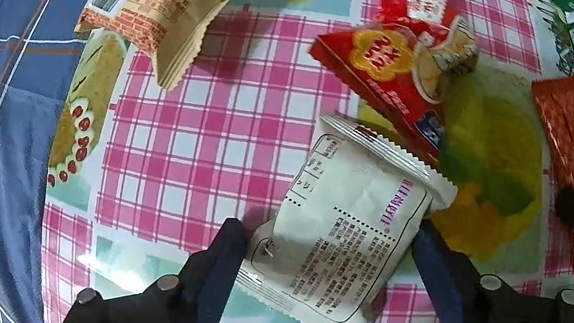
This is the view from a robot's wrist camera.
<question>Tell me how wide the white packet at (350, 215) is. (in millimetres)</question>
<answer>49 mm</answer>
